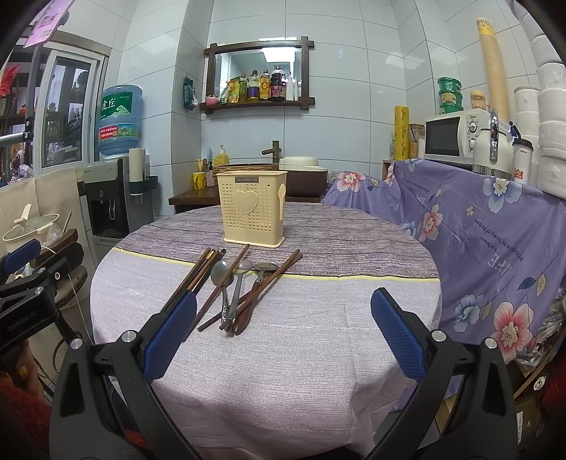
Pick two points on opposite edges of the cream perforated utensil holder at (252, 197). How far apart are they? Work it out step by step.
True size ≈ 15.9 cm
Opposite edges: (251, 170), (251, 245)
Size in the image = 245 − 170 = 75 px
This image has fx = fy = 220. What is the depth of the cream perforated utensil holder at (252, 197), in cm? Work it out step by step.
Depth = focal length × true size / size in the image = 220 × 15.9 / 75 = 46.6 cm
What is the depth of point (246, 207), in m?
0.443
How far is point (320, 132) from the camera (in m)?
1.335
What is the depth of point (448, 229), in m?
0.621
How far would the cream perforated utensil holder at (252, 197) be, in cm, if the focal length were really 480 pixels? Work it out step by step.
Depth = focal length × true size / size in the image = 480 × 15.9 / 75 = 101.8 cm
